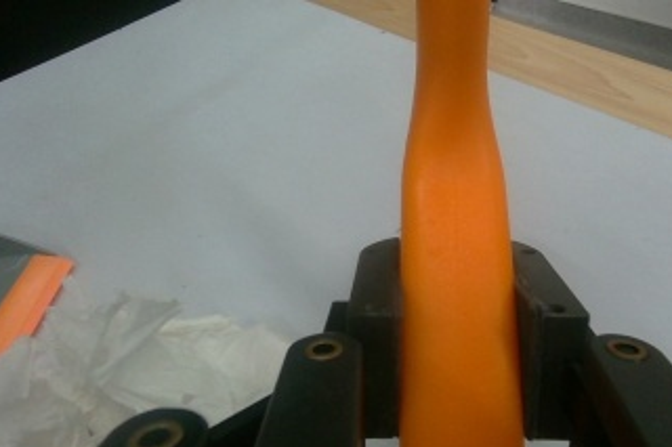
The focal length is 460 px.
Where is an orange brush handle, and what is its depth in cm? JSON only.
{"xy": [460, 399], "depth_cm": 7.8}
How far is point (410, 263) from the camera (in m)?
0.090
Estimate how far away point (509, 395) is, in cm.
8.0
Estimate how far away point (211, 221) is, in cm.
23.6
